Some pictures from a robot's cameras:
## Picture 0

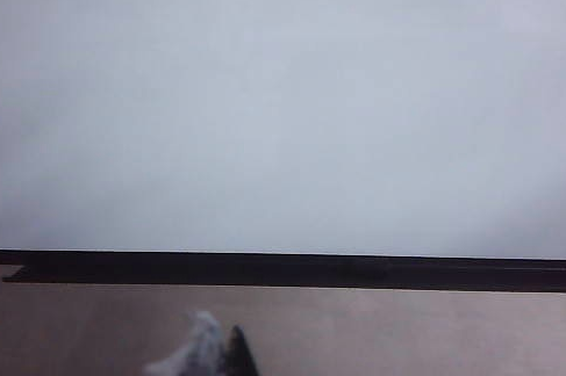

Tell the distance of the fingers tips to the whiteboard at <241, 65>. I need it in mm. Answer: 336
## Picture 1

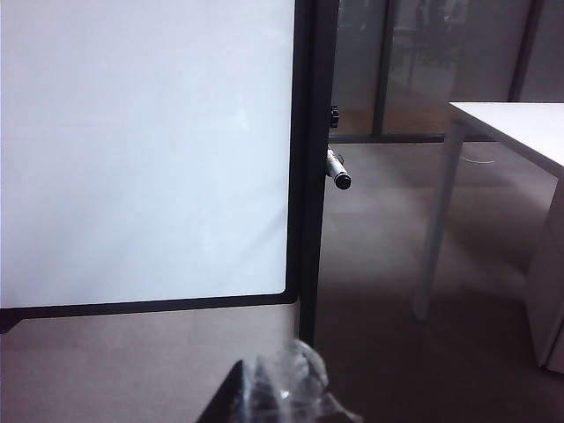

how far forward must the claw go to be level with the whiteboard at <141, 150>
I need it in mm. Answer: 312
